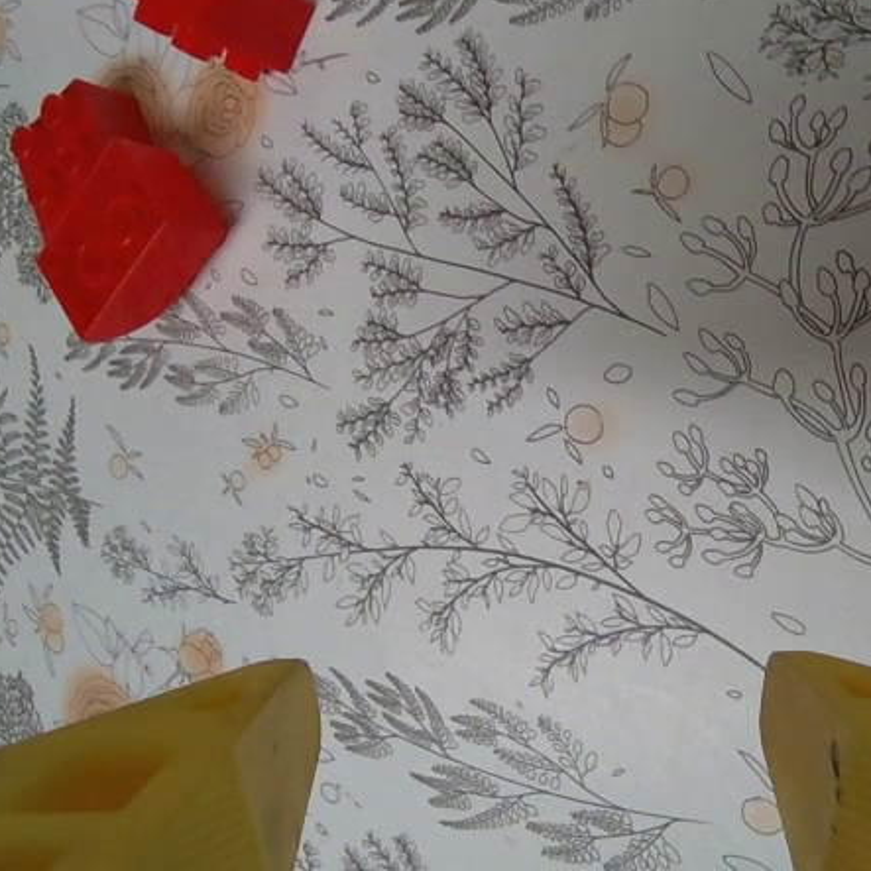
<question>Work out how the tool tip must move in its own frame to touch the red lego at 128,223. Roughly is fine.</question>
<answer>Move 107mm left, 28mm up and 134mm forward.</answer>
